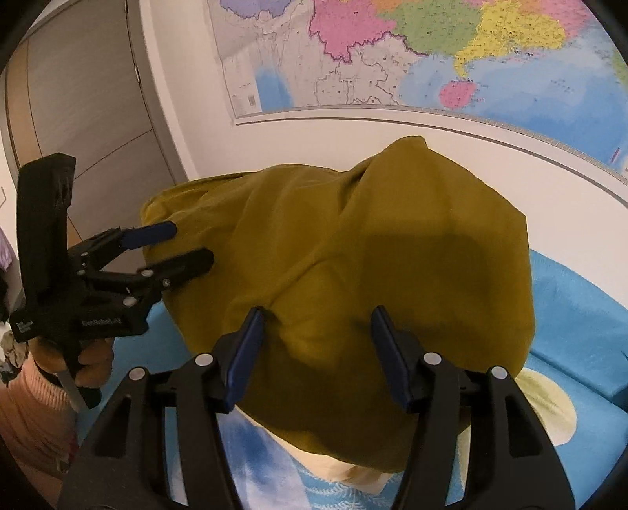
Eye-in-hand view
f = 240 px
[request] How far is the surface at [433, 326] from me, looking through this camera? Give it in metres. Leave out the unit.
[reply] 0.100
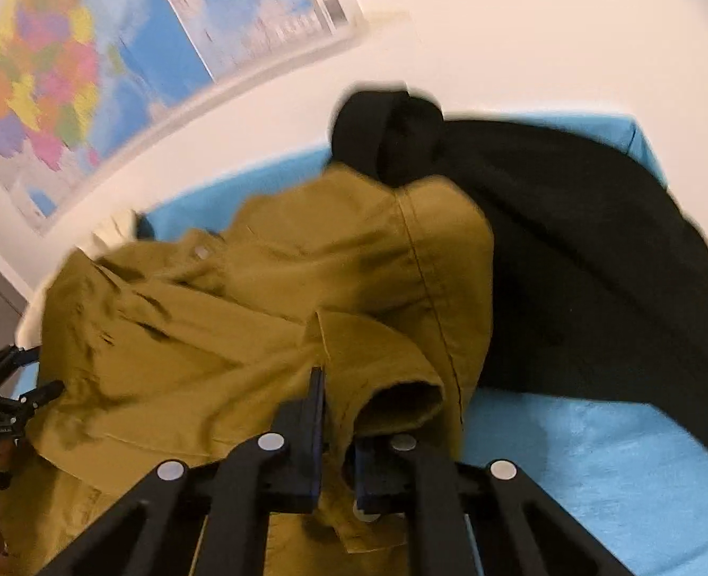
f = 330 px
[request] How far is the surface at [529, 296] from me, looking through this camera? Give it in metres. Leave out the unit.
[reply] 0.146
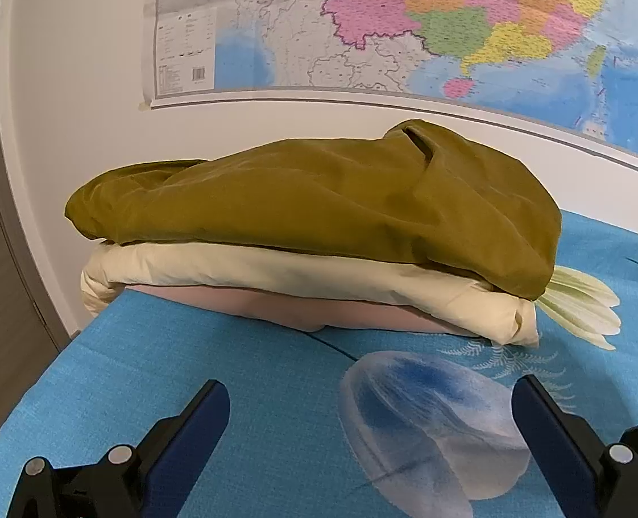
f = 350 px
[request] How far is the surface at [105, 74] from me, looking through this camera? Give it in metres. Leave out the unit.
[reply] 0.524
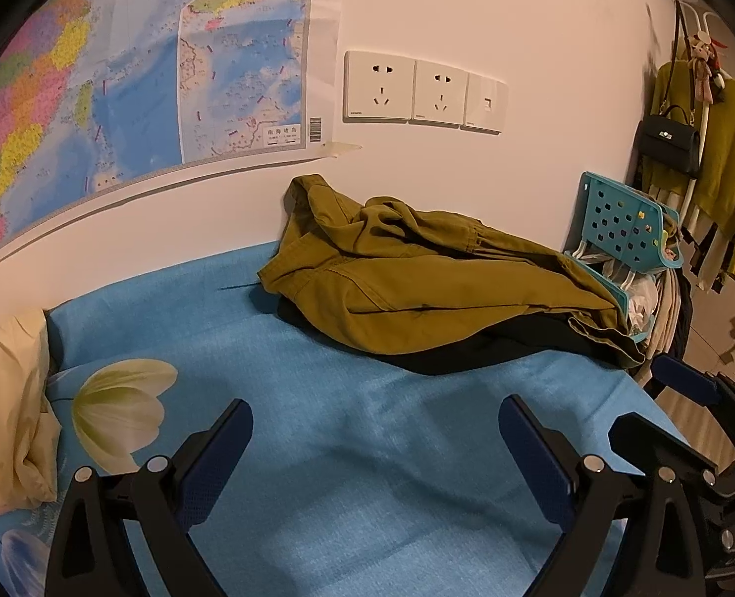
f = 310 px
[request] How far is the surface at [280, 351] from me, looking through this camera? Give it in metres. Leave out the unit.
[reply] 0.277
